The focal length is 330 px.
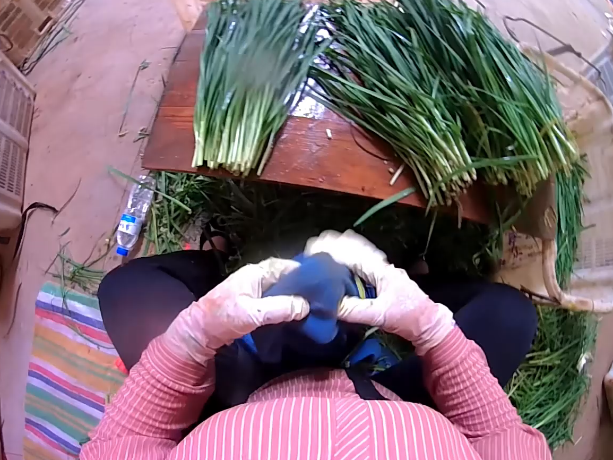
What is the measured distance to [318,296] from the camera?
0.966 ft

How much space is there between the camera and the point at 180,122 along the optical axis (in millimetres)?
516

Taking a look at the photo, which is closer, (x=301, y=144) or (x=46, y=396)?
(x=301, y=144)

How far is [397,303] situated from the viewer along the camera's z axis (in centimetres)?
32.1

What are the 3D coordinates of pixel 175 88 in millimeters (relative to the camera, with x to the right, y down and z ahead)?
(-239, -269, 534)

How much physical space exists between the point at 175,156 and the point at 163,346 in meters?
0.334

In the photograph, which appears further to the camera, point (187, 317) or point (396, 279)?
point (396, 279)

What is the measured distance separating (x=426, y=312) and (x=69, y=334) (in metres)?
0.935

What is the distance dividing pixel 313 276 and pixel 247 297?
2.50 inches

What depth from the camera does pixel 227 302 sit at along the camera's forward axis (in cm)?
27.9

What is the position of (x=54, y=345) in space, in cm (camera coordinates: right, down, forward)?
(-76.5, 33.7, 72.4)

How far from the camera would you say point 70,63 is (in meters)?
0.929

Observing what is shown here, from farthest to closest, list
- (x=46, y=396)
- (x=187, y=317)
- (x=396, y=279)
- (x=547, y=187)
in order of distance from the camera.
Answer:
(x=46, y=396), (x=547, y=187), (x=396, y=279), (x=187, y=317)

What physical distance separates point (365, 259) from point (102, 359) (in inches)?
32.51

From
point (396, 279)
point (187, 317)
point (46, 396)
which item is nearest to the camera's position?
point (187, 317)

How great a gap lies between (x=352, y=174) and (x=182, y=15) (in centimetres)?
78.3

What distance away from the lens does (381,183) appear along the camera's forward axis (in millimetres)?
504

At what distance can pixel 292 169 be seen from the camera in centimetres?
50.6

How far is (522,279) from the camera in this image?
61.6 centimetres

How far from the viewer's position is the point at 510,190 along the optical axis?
1.608 feet

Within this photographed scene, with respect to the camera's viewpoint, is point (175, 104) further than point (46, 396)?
No

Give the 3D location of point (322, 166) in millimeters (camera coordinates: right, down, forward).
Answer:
(25, -100, 507)

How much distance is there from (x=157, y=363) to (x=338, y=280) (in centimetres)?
19.3
